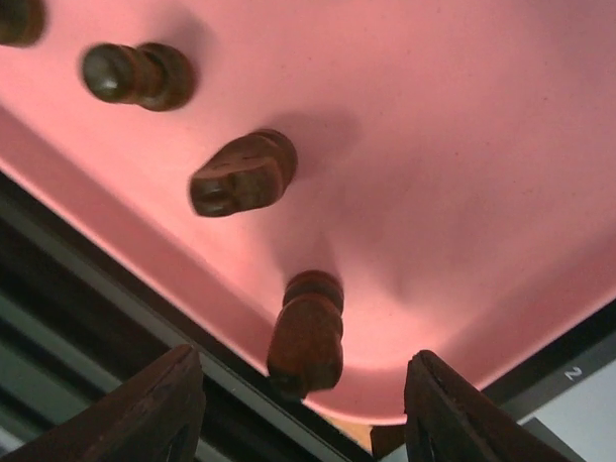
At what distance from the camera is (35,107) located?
0.103 metres

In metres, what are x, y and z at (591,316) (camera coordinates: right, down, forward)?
(0.069, 0.021, 0.096)

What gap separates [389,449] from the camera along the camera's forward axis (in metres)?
0.119

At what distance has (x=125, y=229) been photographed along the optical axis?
107 mm

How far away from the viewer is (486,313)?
111 millimetres

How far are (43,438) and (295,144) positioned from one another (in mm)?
77

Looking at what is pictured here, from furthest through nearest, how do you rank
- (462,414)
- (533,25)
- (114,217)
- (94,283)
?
(94,283)
(114,217)
(533,25)
(462,414)

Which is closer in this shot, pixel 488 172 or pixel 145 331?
pixel 488 172

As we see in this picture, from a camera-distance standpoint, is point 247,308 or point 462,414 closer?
point 462,414

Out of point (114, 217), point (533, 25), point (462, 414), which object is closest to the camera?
point (462, 414)

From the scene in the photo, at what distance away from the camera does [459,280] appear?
0.357 ft

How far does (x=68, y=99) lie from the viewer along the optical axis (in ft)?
0.333

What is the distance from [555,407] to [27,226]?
0.172 metres

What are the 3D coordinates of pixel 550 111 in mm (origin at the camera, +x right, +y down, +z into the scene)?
(57, -28, 92)

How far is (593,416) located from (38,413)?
18.6cm

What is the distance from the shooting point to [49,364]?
141 millimetres

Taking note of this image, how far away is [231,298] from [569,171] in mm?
94

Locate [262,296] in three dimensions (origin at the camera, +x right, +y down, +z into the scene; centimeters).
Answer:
(-1.4, 1.9, 11.7)

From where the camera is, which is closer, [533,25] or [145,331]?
[533,25]

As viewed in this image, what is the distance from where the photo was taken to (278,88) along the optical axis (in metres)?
0.096

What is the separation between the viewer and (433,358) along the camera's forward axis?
83mm

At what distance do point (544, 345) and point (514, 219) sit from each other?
3.3 centimetres

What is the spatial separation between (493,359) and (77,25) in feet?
0.448
